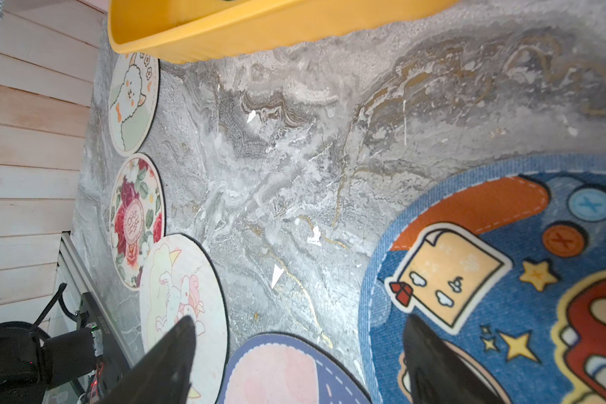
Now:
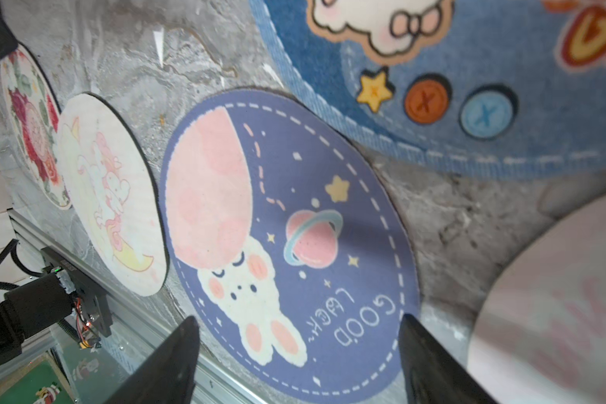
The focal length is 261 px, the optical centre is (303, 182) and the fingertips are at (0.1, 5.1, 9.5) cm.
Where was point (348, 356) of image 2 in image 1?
out of view
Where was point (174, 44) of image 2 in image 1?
[288, 286]
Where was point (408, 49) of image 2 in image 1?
out of view
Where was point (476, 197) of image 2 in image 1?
out of view
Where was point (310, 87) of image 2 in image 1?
out of view
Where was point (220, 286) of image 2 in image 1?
out of view
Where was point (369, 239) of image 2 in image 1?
out of view
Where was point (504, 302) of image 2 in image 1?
out of view
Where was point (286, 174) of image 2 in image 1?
out of view
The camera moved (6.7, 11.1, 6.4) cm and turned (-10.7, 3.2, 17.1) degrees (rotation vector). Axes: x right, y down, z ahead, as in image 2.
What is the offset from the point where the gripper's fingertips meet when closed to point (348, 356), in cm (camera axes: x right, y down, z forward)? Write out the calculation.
Match in image 1: out of view, so can't triangulate
Estimated depth ≈ 13.6 cm
Right of the camera ≈ 2.4 cm
Down from the camera ≈ 8.5 cm
From the fingertips = (right, down, depth) - fingertips = (2.4, 8.5, 13.6) - (0.1, 5.1, 9.5) = (2.3, 3.4, 4.1) cm
Between the fingers? no
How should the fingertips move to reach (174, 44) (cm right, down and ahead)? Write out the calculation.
Match in image 1: (288, 286)
Lens distortion: small, but non-square pixels can throw off triangulation
Estimated depth ≈ 14.7 cm
Right of the camera ≈ -7.2 cm
Down from the camera ≈ -7.2 cm
From the fingertips = (right, down, depth) - fingertips = (-7.2, -7.2, 14.7) - (0.1, 5.1, 9.5) = (-7.3, -12.3, 5.2) cm
Between the fingers? no
